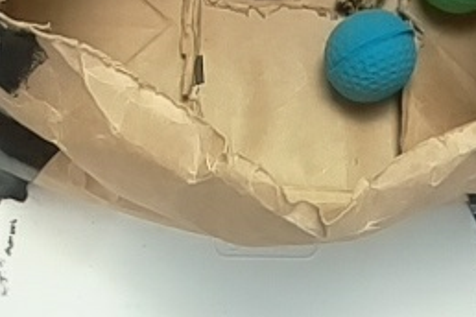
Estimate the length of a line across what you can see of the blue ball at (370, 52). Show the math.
Actual span ≈ 3.9 cm
Edge pixels: (370, 10), (370, 102)
Span in the image = 102 − 10 = 92 px
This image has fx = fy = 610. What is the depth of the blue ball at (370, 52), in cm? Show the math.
Distance from the camera = focal length × actual span ÷ span in the image = 610 × 3.9 ÷ 92 = 25.9 cm
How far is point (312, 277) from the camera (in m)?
0.277
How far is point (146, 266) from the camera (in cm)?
27.8
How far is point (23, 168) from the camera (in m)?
0.247
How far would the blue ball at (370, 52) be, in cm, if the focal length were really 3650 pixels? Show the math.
Distance from the camera = focal length × actual span ÷ span in the image = 3650 × 3.9 ÷ 92 = 154.7 cm
